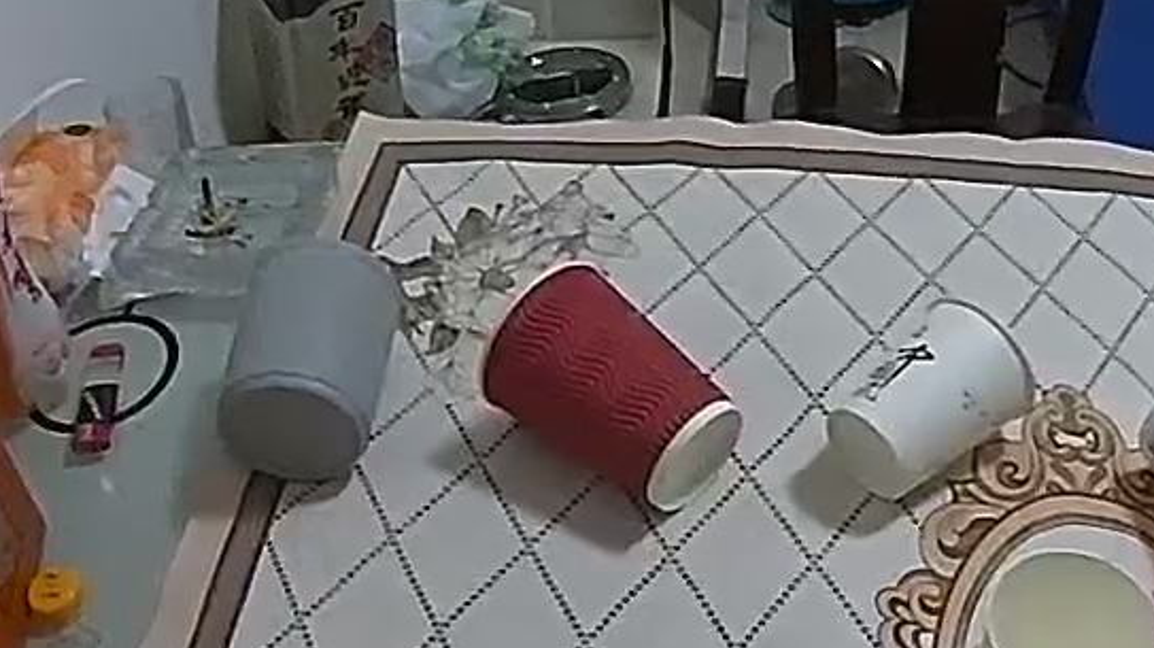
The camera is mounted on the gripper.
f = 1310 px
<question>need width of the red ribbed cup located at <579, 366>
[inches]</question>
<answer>Approximately 2.9 inches.</answer>
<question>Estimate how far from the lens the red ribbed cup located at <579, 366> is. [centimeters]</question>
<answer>Approximately 60.2 centimeters.</answer>
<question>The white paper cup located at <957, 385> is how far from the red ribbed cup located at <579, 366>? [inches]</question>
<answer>Approximately 7.0 inches.</answer>
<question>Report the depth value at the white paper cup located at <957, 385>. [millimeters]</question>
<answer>Approximately 595 millimeters.</answer>
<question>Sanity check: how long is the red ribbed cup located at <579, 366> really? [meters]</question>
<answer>Approximately 0.123 meters.</answer>
